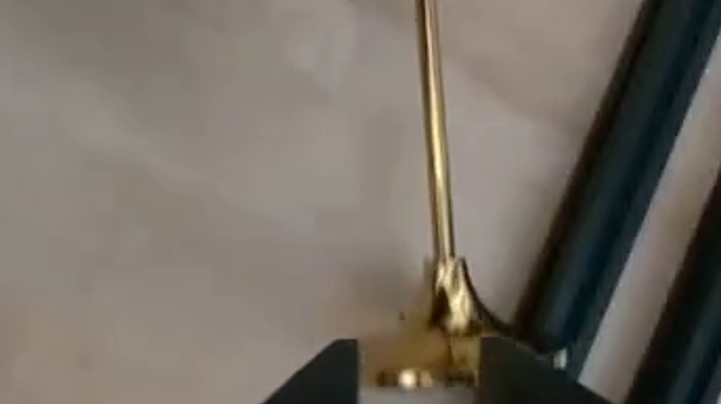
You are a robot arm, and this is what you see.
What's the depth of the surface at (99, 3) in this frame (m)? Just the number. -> 0.206
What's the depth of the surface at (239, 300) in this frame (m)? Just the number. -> 0.215
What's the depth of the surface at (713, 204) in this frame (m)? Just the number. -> 0.249
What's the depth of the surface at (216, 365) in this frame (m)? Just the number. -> 0.214
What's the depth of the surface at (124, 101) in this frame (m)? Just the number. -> 0.207
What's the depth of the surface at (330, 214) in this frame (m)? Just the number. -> 0.222
